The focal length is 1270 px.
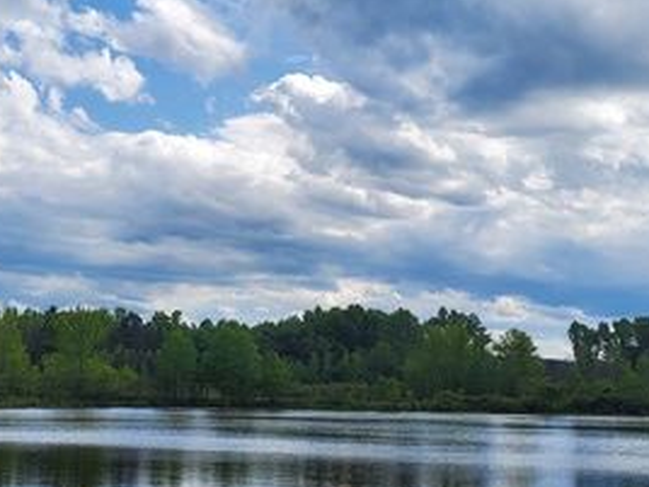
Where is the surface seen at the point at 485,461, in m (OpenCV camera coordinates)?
(7.80, 10.66, 63.43)

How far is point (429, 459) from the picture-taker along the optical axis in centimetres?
6295

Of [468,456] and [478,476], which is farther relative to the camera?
[468,456]

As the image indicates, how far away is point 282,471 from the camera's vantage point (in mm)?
51464

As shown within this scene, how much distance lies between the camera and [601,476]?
185ft

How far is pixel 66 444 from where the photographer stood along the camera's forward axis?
6602 centimetres

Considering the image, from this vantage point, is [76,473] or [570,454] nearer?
[76,473]

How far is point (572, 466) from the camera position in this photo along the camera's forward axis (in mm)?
62130

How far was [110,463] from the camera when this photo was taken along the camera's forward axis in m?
52.4

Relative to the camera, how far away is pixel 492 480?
169ft

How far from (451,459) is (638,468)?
8.64 metres

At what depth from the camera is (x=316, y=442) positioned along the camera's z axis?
248 feet

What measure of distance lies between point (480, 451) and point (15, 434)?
27047mm

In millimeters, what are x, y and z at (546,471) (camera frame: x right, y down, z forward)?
(9837, 10198, 58376)

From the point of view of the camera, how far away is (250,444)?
70.9 meters

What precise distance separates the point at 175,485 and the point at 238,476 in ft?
16.6

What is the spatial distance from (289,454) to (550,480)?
1453cm

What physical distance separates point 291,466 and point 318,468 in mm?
1652

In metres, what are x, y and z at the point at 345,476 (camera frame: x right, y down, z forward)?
(0.77, 9.02, 49.72)

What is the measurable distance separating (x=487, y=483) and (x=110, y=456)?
56.6 ft
